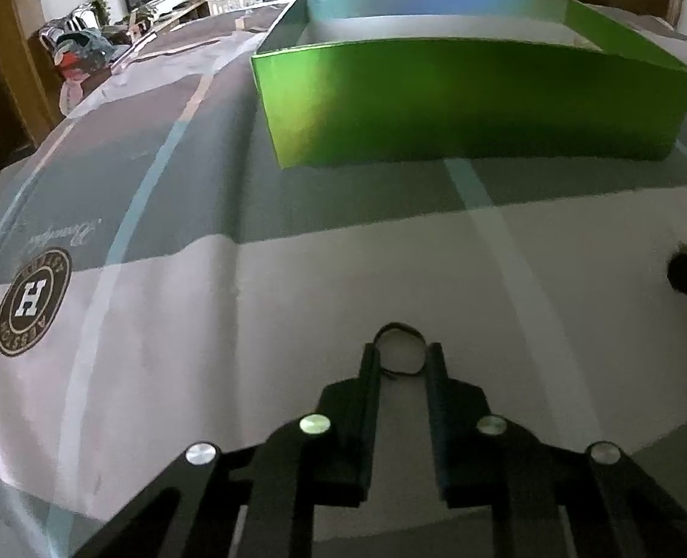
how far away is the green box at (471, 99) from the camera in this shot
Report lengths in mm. Close to 168 mm.
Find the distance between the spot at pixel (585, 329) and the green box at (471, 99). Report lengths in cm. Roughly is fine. Straight line: 13 cm.
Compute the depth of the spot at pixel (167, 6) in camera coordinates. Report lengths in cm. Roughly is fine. Estimated at 321 cm.
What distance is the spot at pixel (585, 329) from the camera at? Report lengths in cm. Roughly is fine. It's roughly 13 cm from the lens.
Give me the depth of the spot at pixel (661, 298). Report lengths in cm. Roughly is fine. Depth: 13 cm.
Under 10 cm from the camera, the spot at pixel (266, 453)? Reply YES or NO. YES
